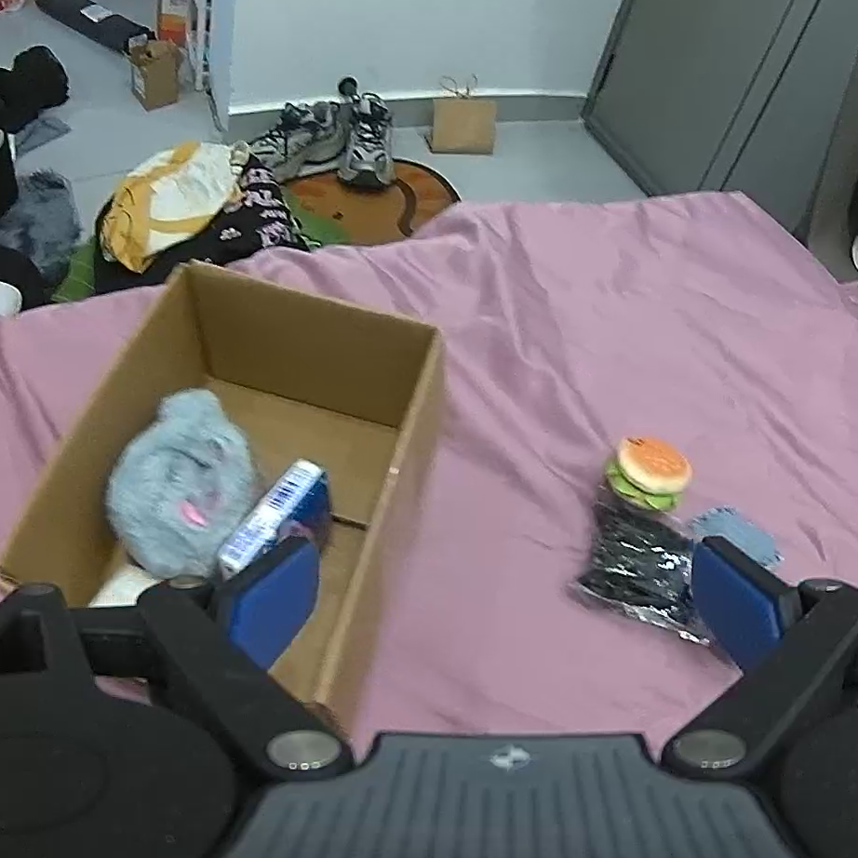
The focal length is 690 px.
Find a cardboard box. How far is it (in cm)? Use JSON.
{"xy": [154, 60], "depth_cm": 124.6}
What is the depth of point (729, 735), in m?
0.061
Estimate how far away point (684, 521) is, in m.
0.430
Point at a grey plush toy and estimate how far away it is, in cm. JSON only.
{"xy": [180, 485], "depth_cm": 29.6}
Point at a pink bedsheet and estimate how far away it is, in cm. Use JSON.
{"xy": [682, 321], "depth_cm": 55.3}
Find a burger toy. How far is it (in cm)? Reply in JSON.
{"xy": [646, 473], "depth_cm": 39.9}
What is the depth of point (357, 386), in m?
0.385
